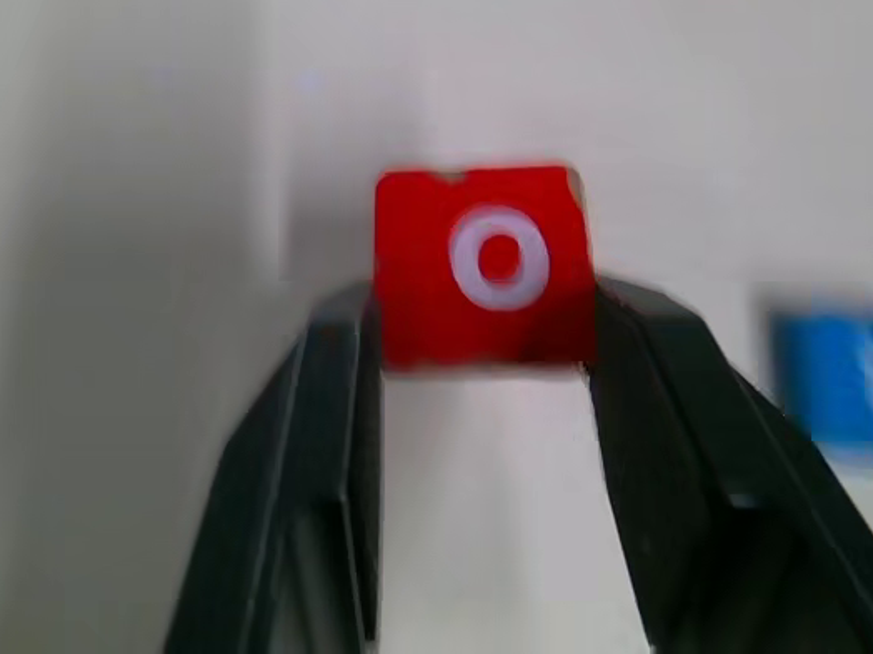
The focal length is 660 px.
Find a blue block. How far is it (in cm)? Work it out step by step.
Position in the image: (845, 366)
Endpoints: (845, 315), (845, 455)
Span in pixels = 455 - 315 = 140 px
Real span ≈ 3.0 cm
Depth = focal length × real span / span in pixels = 660 × 3.0 / 140 = 14.1 cm
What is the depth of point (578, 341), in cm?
9.4
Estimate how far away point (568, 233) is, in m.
0.10
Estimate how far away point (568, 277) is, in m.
0.10
